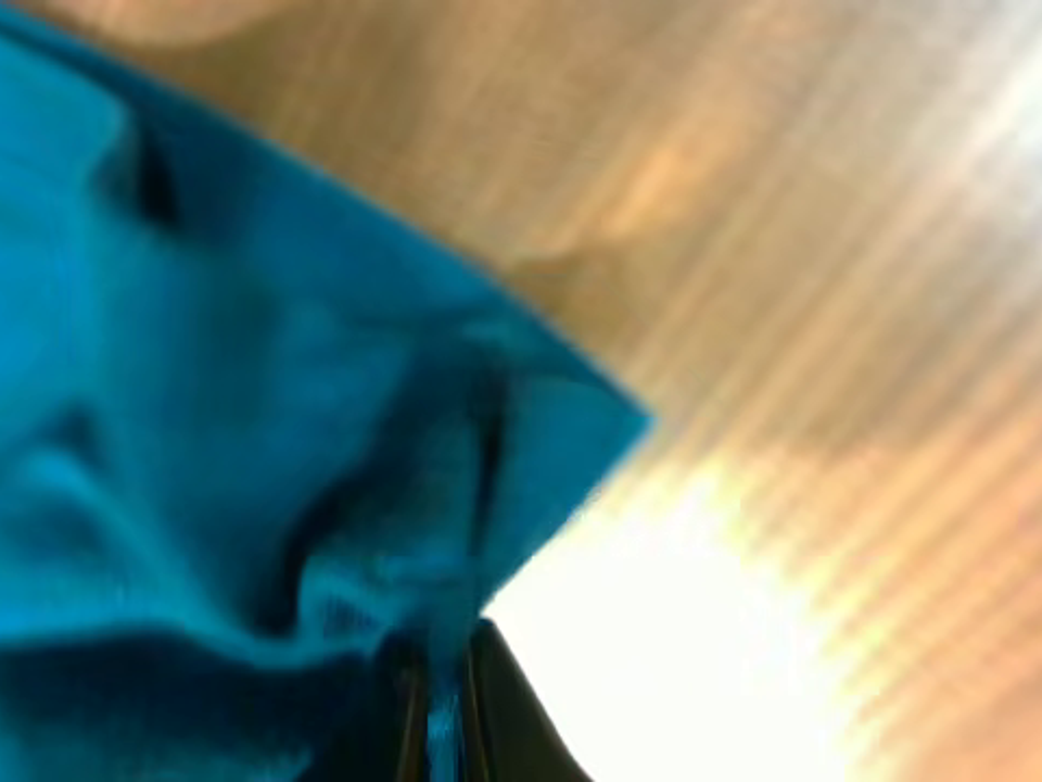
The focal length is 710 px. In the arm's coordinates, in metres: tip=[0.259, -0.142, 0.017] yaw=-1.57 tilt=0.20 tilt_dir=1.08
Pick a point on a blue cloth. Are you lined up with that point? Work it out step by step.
Blue cloth: pixel (189, 442)
Spot straight below the gripper: (482, 545)
Offset right in the picture ≈ -0.053 m
Offset up in the picture ≈ 0.014 m
Picture right, in the arm's axes = (cos(yaw), sin(yaw)) = (cos(-1.57), sin(-1.57)) = (0.001, -1.000)
Picture up, in the arm's axes = (-sin(yaw), cos(yaw)) = (1.000, 0.001)
Move = offset right × picture right + offset up × picture up = -0.053 × (0.001, -1.000) + 0.014 × (1.000, 0.001) = (0.014, 0.053) m
New position = tip + move = (0.259, -0.142) + (0.014, 0.053) = (0.273, -0.089) m
Distance to move = √(0.014² + 0.053²) = 0.055 m
Lined up (within 0.02 m)? 0.055 ≥ 0.02, so no
